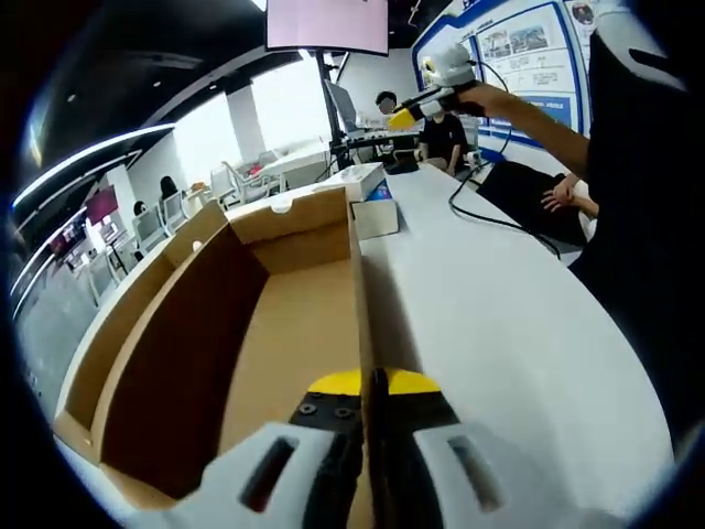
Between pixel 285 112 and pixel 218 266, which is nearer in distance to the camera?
pixel 218 266

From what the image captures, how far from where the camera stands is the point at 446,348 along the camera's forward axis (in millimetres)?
169

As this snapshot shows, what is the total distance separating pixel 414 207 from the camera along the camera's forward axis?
1.316 feet

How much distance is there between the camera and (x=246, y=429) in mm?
125

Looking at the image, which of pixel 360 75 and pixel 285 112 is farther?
pixel 285 112

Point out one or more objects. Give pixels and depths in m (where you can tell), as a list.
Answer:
- person [443,132]
- brown cardboard shoe box [275,331]: 0.207 m
- black cable [510,224]

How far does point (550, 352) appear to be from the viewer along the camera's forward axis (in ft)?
0.45

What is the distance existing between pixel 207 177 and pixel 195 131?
1205 millimetres

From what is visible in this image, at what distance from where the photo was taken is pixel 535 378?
0.408 feet

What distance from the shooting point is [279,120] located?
3.62 metres

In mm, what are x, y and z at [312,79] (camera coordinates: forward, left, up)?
(3228, 1070, 3553)

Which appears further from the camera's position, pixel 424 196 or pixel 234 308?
pixel 424 196

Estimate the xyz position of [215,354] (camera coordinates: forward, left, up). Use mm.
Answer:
(173, 145, -82)

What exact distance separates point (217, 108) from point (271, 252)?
17.610 ft

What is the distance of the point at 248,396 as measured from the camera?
15.0 cm

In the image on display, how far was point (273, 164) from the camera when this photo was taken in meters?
1.99

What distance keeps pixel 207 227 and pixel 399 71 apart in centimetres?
455.6

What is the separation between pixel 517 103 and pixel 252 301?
19.41 inches
